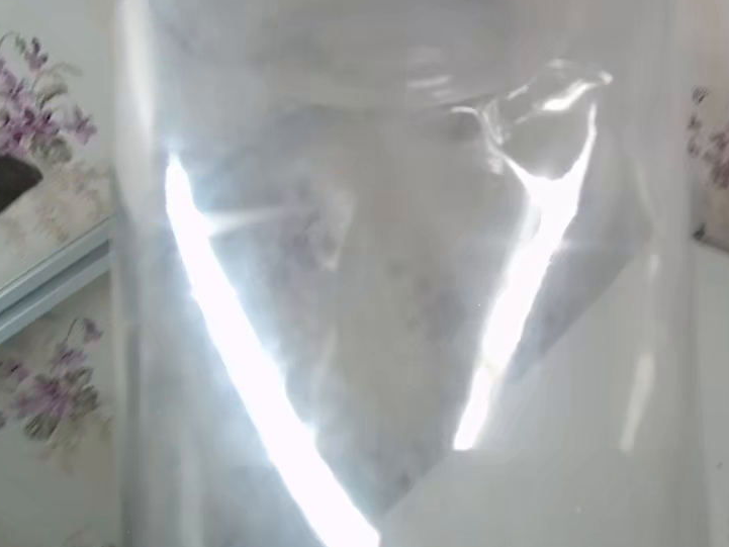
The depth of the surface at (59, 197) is fifty-seven centimetres.
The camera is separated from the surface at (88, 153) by fifty-seven centimetres.
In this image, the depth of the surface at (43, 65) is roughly fifty-three centimetres.
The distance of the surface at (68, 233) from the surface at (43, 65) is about twelve centimetres.
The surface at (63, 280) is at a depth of fifty-six centimetres.
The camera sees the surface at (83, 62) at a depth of fifty-four centimetres.
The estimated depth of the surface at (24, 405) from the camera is sixty-one centimetres.
